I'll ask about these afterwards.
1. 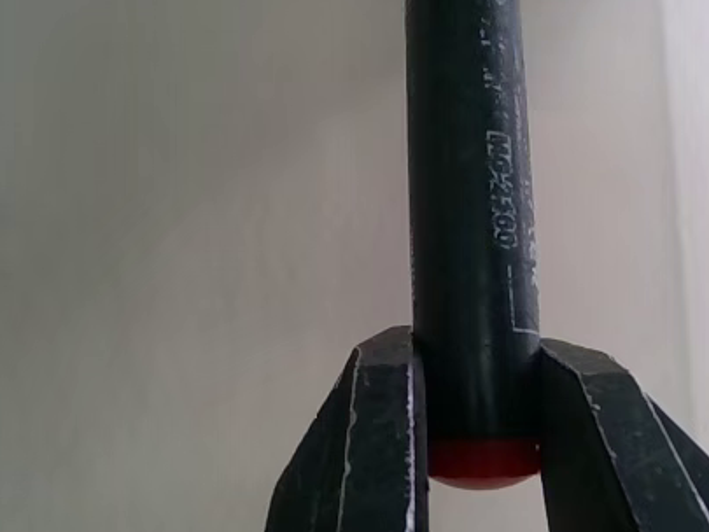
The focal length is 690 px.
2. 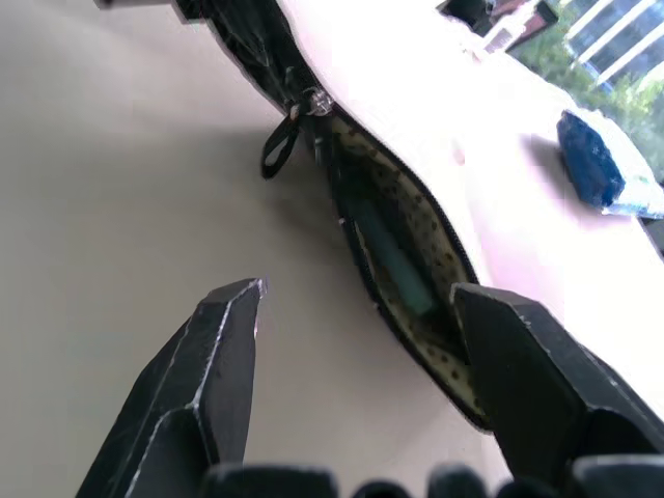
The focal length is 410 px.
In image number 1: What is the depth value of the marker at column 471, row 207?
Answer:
3.7 inches.
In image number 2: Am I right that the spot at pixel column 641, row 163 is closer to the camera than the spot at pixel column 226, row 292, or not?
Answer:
No.
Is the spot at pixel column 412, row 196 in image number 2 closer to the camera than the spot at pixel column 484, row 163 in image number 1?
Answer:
No.
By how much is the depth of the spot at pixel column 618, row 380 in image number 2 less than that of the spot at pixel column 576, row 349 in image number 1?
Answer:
1.2 inches.
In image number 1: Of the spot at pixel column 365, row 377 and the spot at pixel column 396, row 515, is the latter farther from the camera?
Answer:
No.
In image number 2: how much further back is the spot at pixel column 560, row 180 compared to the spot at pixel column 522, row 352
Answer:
17.1 inches.
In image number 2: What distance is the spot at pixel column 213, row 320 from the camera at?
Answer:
2.9 inches.
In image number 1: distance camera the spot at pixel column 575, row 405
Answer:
3.0 inches.
